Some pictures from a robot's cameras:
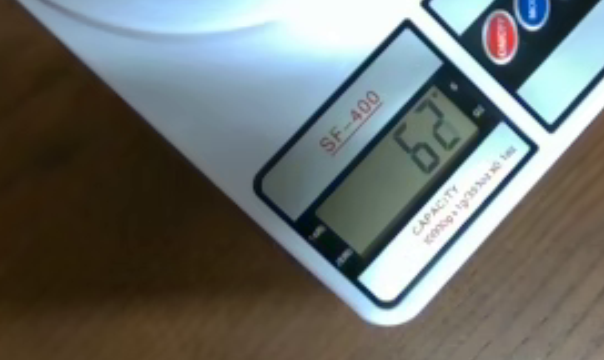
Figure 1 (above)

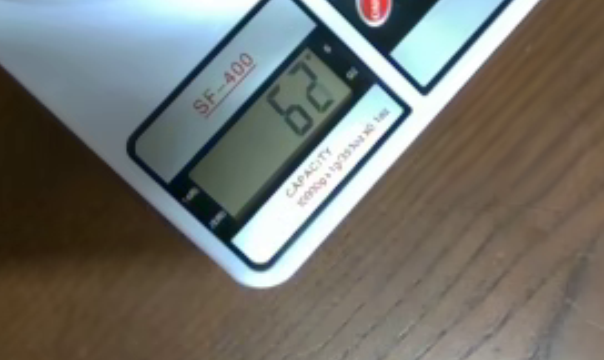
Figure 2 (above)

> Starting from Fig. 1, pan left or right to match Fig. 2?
Right
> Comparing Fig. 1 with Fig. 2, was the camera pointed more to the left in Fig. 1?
Yes
